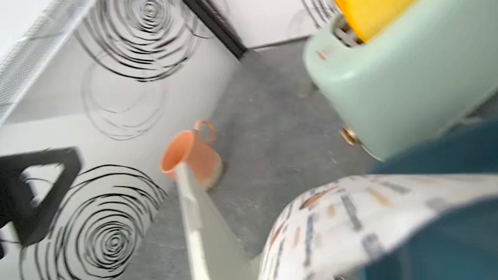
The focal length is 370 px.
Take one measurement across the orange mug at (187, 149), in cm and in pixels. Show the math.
Physical size ≈ 11.0 cm
Endpoints: (168, 145), (220, 158)
Size in the image = √((220 - 168)² + (158 - 145)²) = 54 px
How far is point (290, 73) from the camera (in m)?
0.785
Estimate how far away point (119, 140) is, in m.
0.836
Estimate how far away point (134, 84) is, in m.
0.858
